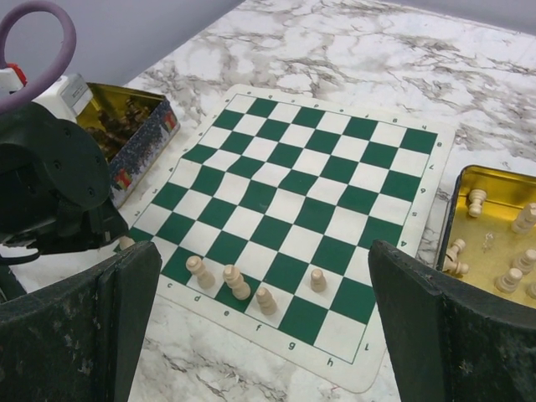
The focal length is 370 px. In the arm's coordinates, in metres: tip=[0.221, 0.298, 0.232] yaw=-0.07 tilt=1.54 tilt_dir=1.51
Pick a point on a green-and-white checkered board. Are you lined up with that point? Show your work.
Green-and-white checkered board: pixel (303, 179)
Spot straight below the gripper: (311, 376)
Error right in the image ≈ 0.005 m (measured in the arm's xy plane; from this camera angle, the point appears left of the landing spot)
Error up in the image ≈ 0.218 m
Image right, in the arm's axes = (cos(yaw), sin(yaw)) = (cos(-0.07), sin(-0.07)) = (0.998, -0.070)
Image up, in the arm's axes = (-sin(yaw), cos(yaw)) = (0.070, 0.998)
Move = error right × image right + error up × image up = 0.005 × (0.998, -0.070) + 0.218 × (0.070, 0.998) = (0.020, 0.217) m
Target = tip + move = (0.221, 0.298) + (0.020, 0.217) = (0.241, 0.515) m
Length of the move = √(0.020² + 0.217²) = 0.218 m
Lined up (within 0.02 m)? 0.218 ≥ 0.02, so no
